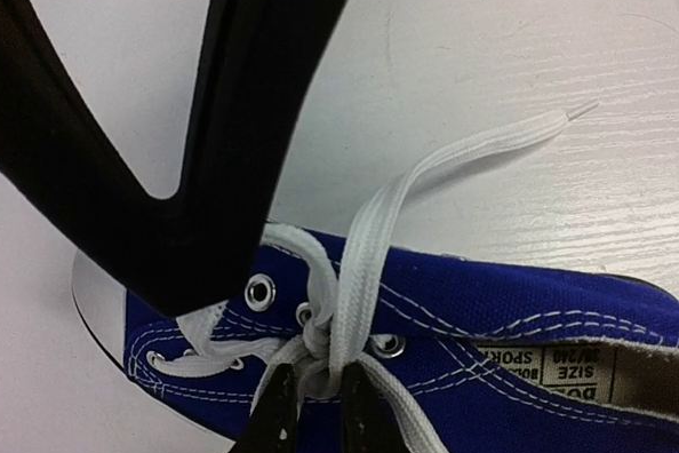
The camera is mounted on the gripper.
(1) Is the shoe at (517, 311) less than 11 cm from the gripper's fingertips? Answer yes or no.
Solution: Yes.
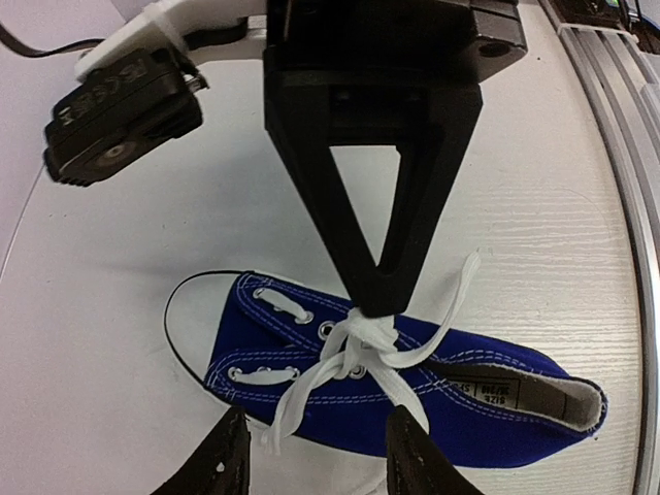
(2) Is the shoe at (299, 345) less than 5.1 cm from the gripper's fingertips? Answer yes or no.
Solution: No.
